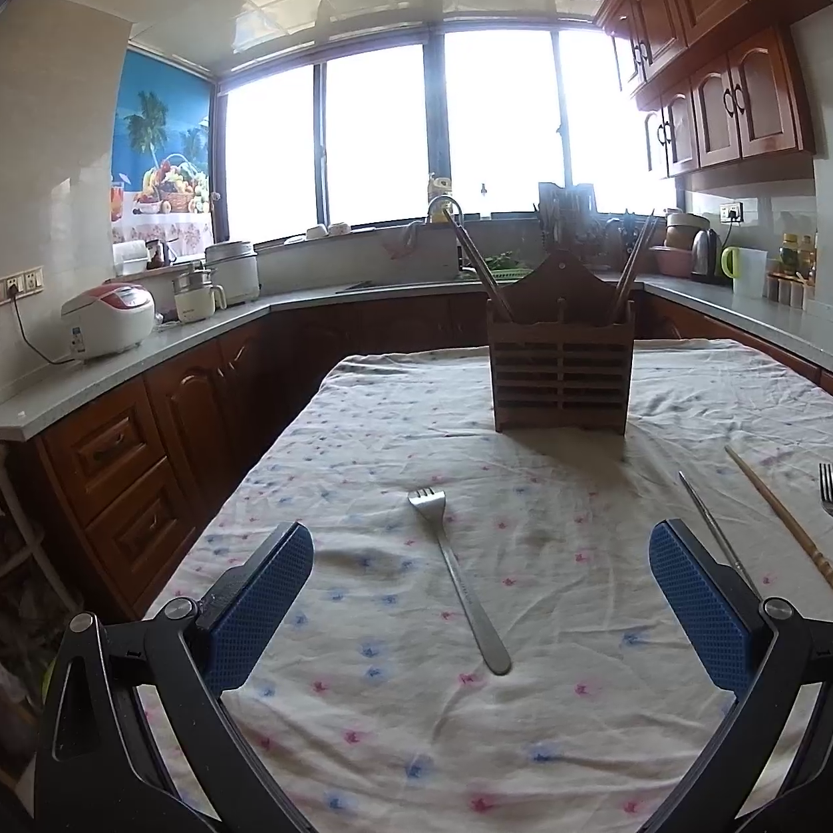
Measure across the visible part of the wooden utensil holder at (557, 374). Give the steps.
Actual size ~ 14.1 cm
Edge pixels: (491, 364), (631, 367)
Size in the image = sqrt((631 - 491)**2 + (367 - 364)**2) = 140 px
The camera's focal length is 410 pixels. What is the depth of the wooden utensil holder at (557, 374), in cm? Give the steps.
Distance = focal length * actual size / size in the image = 410 * 14.1 / 140 = 41.3 cm
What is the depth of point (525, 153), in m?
1.83
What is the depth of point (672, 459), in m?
0.36
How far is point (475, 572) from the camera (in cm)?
24.7
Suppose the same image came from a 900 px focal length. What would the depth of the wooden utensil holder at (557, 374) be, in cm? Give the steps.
Distance = focal length * actual size / size in the image = 900 * 14.1 / 140 = 90.6 cm
